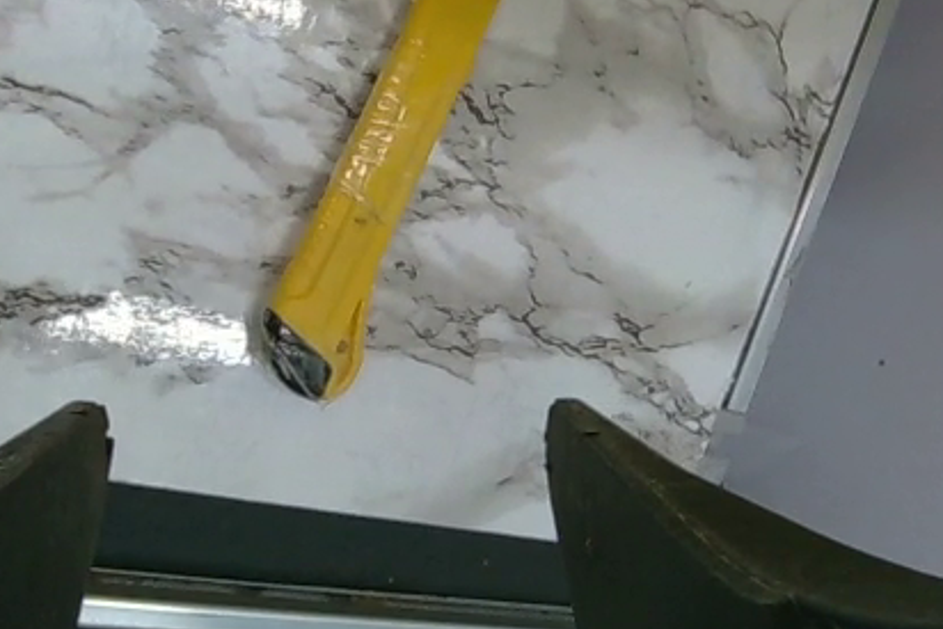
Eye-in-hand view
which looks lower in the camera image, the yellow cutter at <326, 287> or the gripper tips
the gripper tips
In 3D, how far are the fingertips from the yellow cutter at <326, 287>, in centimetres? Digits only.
10.2
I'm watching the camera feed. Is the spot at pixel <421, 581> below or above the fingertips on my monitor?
below
